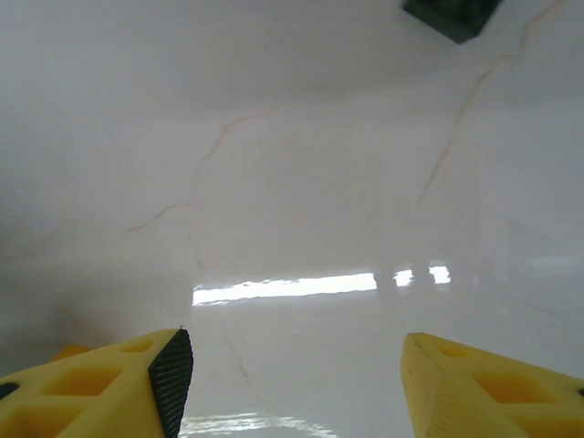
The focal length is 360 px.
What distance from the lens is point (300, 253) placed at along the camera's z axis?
192 millimetres

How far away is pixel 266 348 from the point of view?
8.36 inches

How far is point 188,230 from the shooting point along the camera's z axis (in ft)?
0.64

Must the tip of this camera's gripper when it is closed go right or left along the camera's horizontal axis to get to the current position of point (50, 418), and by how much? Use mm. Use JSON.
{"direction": "left", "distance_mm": 41}

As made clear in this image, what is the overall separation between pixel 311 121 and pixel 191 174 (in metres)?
0.07

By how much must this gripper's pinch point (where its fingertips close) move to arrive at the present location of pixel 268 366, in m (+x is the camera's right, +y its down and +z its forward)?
(-0.014, 0.055, 0.122)

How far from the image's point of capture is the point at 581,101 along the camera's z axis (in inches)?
6.23

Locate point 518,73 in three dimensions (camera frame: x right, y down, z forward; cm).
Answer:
(10.1, -6.4, 15.7)

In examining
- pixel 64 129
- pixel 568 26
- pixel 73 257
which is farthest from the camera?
pixel 73 257

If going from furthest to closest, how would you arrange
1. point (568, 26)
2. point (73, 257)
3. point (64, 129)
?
point (73, 257) > point (64, 129) > point (568, 26)

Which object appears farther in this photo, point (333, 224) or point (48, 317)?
point (48, 317)

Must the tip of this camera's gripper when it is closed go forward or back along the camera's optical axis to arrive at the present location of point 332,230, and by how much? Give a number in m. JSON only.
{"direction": "forward", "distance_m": 0.093}

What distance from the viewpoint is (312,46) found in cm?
16.2

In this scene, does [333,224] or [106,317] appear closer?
[333,224]

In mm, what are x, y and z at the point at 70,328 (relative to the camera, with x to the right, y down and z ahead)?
(-137, 69, 222)

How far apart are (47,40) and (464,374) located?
21.7cm

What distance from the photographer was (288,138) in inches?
6.89

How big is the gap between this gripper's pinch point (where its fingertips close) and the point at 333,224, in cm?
9.9

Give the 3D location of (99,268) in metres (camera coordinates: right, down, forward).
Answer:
(-0.111, 0.029, 0.207)

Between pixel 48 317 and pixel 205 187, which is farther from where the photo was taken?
pixel 48 317

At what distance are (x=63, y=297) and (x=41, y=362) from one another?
0.06m

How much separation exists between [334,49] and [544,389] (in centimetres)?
14.7

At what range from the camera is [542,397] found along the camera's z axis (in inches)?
2.48

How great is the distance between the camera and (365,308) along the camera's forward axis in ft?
0.65

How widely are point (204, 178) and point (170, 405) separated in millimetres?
123

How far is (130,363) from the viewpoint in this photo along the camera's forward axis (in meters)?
0.07

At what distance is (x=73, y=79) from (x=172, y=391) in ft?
0.54
